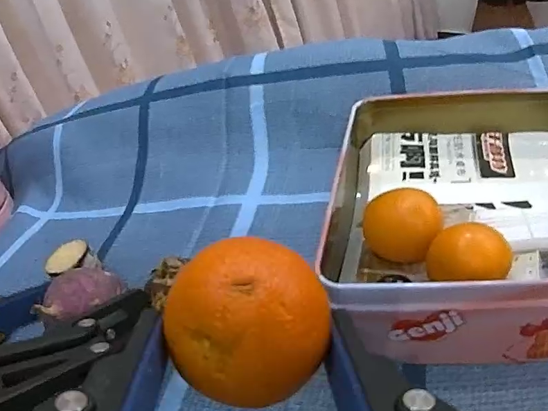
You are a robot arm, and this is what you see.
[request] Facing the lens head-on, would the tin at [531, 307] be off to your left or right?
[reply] Left
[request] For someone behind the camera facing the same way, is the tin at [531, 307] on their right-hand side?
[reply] Yes
